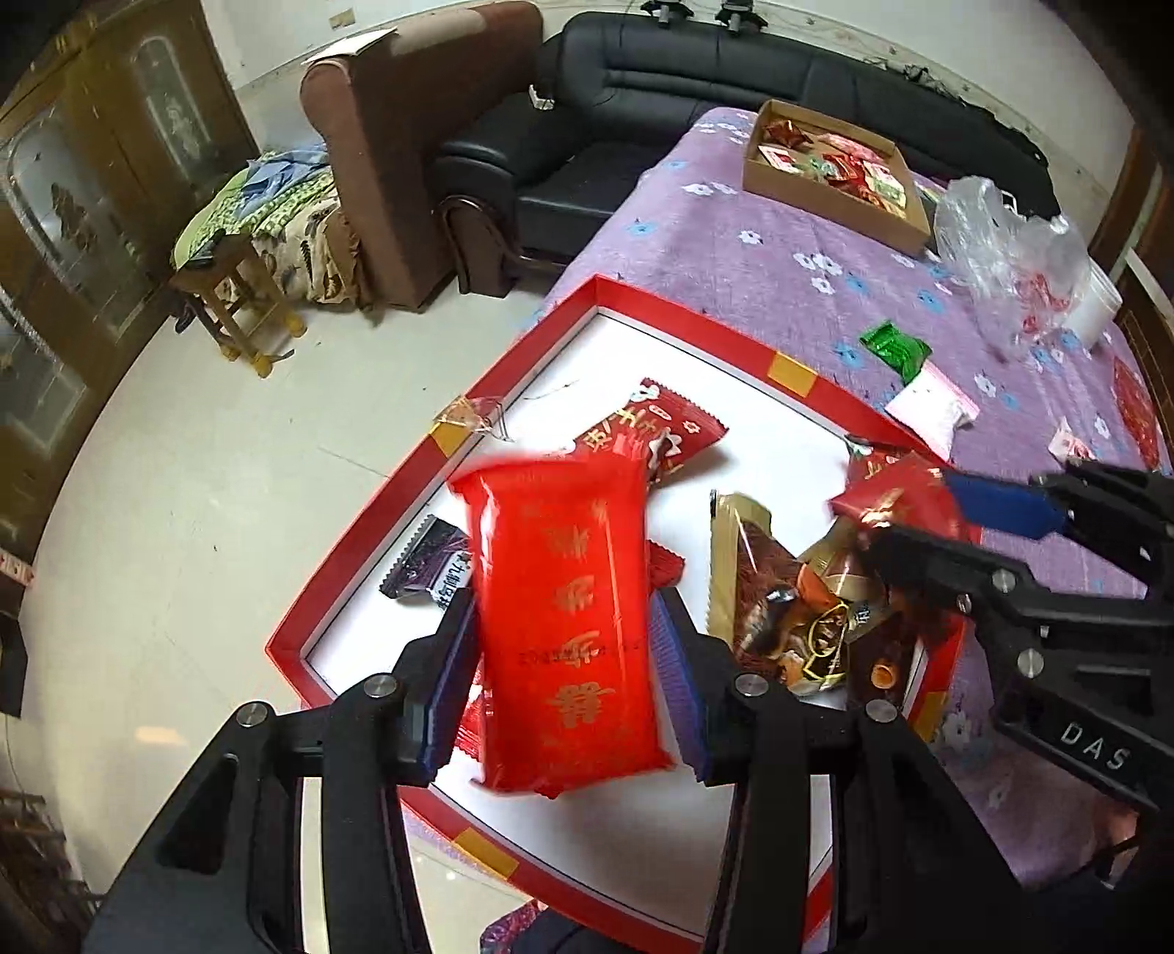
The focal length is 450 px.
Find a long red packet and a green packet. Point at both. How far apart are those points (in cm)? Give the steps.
Long red packet: pixel (567, 623), depth ≈ 10.8 cm
Green packet: pixel (896, 347), depth ≈ 24.4 cm
Difference in the image plane ≈ 26.5 cm
Depth difference = 24.4 - 10.8 = 13.6 cm
Distance = √(difference in the image plane² + depth difference²) = √(26.5² + 13.6²) = 29.8 cm
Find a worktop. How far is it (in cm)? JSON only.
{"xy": [769, 279], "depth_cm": 28.6}
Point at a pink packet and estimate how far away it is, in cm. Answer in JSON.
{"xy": [928, 407], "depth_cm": 22.0}
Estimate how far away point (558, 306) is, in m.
0.23
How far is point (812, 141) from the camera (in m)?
0.40
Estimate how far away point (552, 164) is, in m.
1.05
